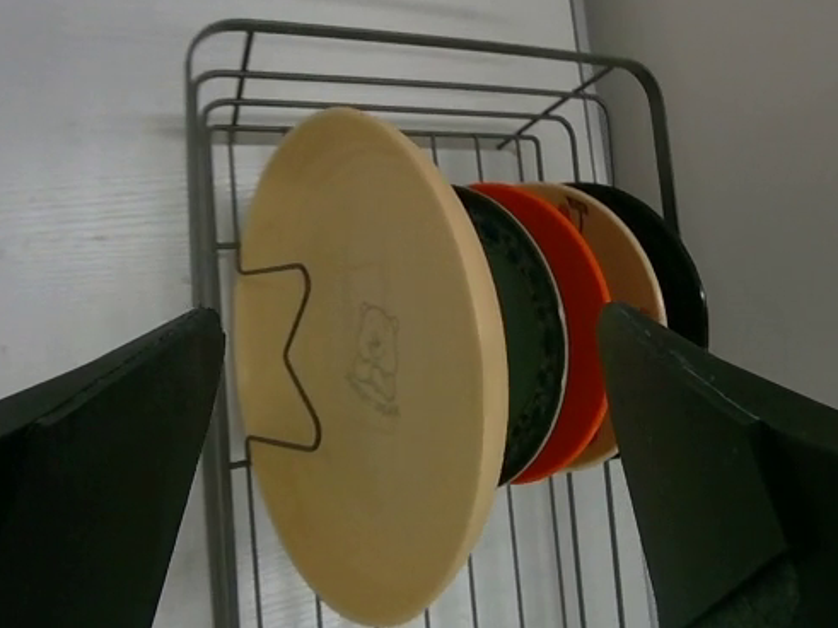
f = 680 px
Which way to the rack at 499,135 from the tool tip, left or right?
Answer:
right
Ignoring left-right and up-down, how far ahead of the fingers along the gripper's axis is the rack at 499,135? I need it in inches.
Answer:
9.8 inches
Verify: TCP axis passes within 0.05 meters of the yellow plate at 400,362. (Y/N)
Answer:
N
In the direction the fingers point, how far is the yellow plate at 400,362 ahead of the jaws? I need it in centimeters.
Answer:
3.9 centimeters
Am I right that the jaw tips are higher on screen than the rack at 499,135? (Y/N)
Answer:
N
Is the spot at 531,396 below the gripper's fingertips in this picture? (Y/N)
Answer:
Y
